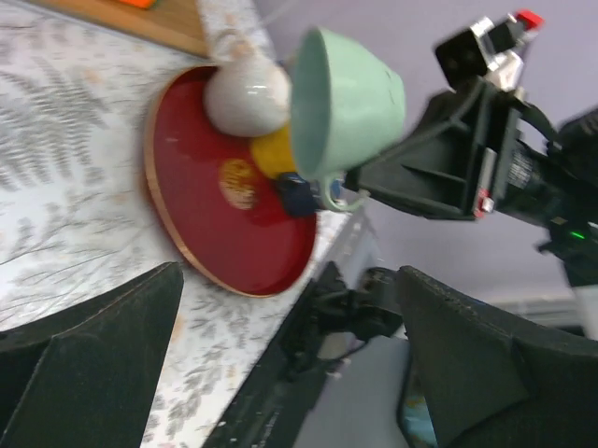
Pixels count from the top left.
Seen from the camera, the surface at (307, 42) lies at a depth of two hundred thirty-six millimetres.
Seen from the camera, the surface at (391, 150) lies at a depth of two hundred forty-seven millimetres.
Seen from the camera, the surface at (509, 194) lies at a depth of two hundred seventy-eight millimetres.
